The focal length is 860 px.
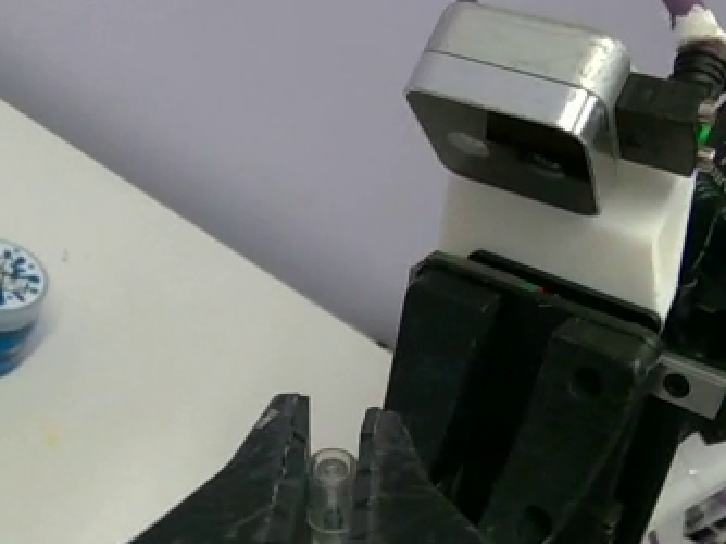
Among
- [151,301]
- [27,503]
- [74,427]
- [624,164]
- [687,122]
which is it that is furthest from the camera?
[151,301]

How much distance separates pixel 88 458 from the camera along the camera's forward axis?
55.9 cm

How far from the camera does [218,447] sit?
62.0 centimetres

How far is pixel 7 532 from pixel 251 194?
0.39 m

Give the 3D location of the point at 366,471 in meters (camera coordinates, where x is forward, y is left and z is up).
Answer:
(0.107, 0.000, -0.025)

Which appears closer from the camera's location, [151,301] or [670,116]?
[670,116]

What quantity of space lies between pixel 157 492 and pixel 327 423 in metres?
0.17

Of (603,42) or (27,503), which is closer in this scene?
(603,42)

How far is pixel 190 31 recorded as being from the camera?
0.74m

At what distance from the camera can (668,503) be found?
51.0cm

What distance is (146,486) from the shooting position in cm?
56.6

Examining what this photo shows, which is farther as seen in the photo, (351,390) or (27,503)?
(351,390)

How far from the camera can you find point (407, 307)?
0.20 m

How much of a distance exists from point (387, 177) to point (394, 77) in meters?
0.09

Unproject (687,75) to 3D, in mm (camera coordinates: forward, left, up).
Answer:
(176, -66, 40)

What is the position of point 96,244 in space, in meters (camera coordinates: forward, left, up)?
(0.704, 0.218, 0.021)

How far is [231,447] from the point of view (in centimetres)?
62.6

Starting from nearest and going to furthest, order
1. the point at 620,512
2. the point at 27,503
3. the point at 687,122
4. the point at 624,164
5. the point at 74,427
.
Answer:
the point at 687,122
the point at 624,164
the point at 620,512
the point at 27,503
the point at 74,427

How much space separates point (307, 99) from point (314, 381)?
0.24m

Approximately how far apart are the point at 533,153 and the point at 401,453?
88 millimetres

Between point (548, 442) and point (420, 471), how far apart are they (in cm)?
8.6

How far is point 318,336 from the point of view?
762mm

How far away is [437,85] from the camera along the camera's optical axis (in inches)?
7.06
